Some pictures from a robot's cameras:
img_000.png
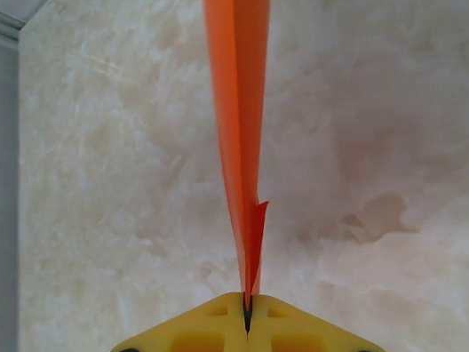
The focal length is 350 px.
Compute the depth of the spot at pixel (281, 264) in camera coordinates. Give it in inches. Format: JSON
{"estimate_in": 9.9}
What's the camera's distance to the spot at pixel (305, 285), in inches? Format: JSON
{"estimate_in": 9.4}
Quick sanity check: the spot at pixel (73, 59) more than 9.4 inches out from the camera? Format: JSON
{"estimate": true}
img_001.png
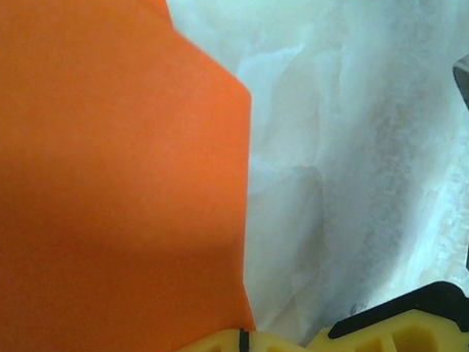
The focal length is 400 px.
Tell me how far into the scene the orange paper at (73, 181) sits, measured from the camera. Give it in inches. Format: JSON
{"estimate_in": 2.2}
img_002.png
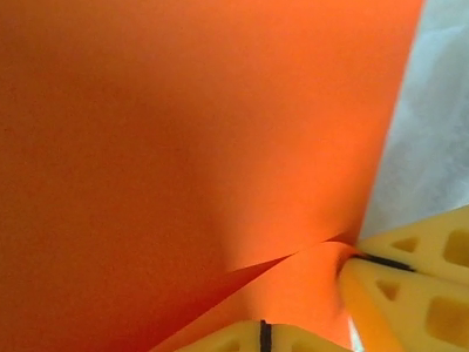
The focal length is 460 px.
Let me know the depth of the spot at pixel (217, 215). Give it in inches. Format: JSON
{"estimate_in": 3.4}
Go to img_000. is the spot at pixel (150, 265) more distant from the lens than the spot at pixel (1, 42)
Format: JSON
{"estimate": false}
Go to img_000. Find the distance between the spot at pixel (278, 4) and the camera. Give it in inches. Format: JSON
{"estimate_in": 11.1}
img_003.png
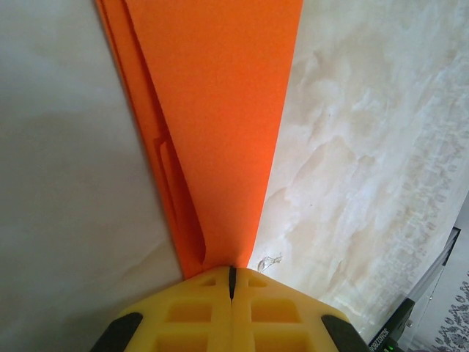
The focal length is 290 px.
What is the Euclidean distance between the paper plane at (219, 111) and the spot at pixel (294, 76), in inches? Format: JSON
{"estimate_in": 1.2}
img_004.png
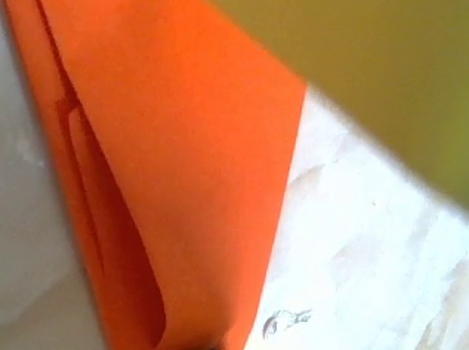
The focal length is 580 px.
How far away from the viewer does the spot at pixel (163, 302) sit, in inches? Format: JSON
{"estimate_in": 3.1}
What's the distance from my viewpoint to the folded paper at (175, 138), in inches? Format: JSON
{"estimate_in": 2.8}
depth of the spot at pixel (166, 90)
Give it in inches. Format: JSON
{"estimate_in": 2.7}
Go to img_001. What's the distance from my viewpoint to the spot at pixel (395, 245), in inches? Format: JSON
{"estimate_in": 6.4}
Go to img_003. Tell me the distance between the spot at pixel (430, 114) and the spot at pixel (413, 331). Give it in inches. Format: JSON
{"estimate_in": 23.0}
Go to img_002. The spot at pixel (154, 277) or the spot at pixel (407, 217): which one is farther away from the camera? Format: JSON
{"estimate": "spot at pixel (407, 217)"}
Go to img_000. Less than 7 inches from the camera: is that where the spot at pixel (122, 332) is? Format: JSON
{"estimate": false}
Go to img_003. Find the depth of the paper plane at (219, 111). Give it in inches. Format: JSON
{"estimate_in": 2.6}
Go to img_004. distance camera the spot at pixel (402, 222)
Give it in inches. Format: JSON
{"estimate_in": 5.0}
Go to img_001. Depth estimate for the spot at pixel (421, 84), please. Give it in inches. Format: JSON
{"estimate_in": 5.7}
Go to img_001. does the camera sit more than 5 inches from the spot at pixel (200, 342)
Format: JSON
{"estimate": false}
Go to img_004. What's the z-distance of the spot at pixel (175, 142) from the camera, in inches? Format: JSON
{"estimate_in": 2.8}
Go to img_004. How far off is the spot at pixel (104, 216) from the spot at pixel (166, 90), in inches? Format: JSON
{"estimate_in": 0.6}
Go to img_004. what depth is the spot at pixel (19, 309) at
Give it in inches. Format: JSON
{"estimate_in": 2.6}
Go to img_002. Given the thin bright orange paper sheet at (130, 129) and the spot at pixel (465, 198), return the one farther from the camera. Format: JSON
{"estimate": "spot at pixel (465, 198)"}
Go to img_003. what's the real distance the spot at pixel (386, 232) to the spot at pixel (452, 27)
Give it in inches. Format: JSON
{"estimate_in": 5.1}
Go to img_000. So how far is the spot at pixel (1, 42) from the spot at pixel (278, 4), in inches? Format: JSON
{"estimate_in": 22.8}
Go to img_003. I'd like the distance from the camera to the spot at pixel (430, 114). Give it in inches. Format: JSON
{"estimate_in": 7.0}
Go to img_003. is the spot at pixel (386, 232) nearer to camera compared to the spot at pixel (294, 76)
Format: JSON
{"estimate": false}
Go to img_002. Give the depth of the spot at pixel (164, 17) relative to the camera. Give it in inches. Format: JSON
{"estimate_in": 2.6}
